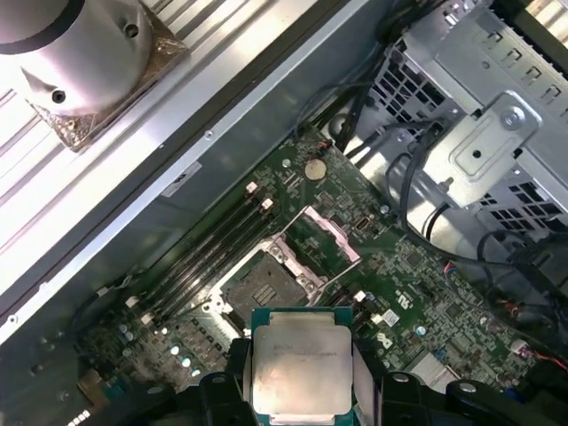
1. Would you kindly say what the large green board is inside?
The large green board is inside a grey metal computer case.
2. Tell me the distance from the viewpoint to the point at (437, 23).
That's 10 inches.
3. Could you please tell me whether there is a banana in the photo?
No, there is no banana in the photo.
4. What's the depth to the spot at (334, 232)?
13 inches, roughly.
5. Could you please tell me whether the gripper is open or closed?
Closed, holding a processor chip
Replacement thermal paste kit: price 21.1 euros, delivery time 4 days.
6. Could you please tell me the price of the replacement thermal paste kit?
The replacement thermal paste kit costs 21.1 euros.
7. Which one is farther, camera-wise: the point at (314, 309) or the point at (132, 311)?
The more distant is the point at (132, 311).
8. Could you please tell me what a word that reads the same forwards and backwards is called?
A word that reads the same forwards and backwards is called a palindrome.
